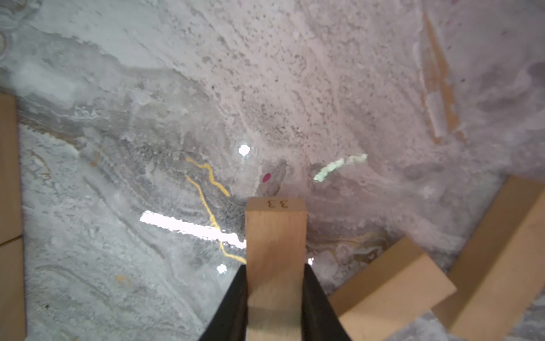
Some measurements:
Input: In this picture, how far from the camera is the point at <198, 272>? (in cm)
Output: approx. 11.1 cm
Input: Give an estimate of the distance between the wood block seen at <276, 236> and the point at <440, 120>. (in cm)
Output: approx. 8.8 cm
Input: What depth would a depth sensor at the camera report for the wood block seen at <276, 236>? (in cm)
Output: approx. 7.8 cm
Input: Now determine: the point at <440, 120> or the point at <209, 268>, which is farther from the camera?
Output: the point at <209, 268>
Input: Checking: how far is the point at <107, 43> from my camera right now? (in cm)
Output: approx. 8.9 cm
Input: So how far away from us is the point at <272, 303> in this picture? (in cm)
Output: approx. 8.4 cm
